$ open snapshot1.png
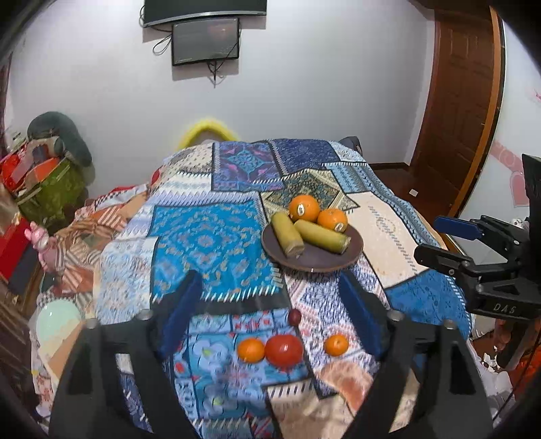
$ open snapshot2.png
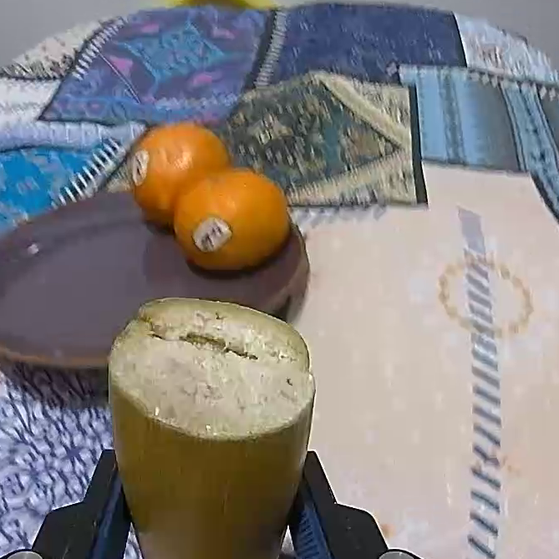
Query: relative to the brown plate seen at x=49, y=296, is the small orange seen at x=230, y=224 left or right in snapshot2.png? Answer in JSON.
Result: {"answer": "right"}
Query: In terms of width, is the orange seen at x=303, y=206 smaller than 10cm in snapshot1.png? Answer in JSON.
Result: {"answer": true}
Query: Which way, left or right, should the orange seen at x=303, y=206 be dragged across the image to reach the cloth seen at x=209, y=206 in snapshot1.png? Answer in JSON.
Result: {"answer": "left"}
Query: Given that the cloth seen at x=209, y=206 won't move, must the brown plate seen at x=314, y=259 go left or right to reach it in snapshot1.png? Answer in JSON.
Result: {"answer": "left"}
